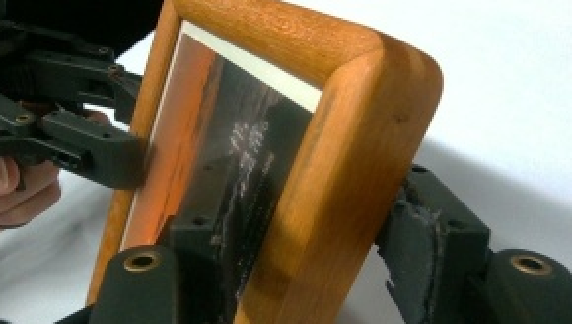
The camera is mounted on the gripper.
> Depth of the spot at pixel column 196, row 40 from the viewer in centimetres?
about 16.3 cm
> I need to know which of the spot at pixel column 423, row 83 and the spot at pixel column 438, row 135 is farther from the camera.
the spot at pixel column 438, row 135
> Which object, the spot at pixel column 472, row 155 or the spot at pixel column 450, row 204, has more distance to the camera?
the spot at pixel column 472, row 155
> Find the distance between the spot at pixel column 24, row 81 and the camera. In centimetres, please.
about 21.2 cm
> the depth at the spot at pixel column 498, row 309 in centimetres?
about 6.7 cm
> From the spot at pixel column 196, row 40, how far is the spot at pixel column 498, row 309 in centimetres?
about 13.6 cm
